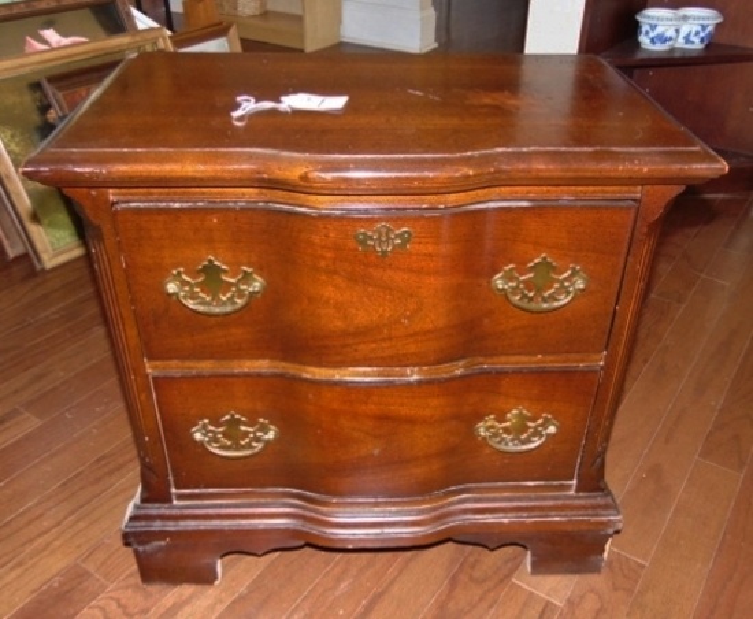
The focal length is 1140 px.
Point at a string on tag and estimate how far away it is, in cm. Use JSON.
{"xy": [286, 106], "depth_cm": 123.6}
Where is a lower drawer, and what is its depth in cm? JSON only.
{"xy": [375, 433], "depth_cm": 130.9}
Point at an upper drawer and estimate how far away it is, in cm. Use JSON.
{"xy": [374, 280], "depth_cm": 119.1}
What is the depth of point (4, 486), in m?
1.585
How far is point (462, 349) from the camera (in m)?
1.257
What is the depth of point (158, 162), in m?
1.116
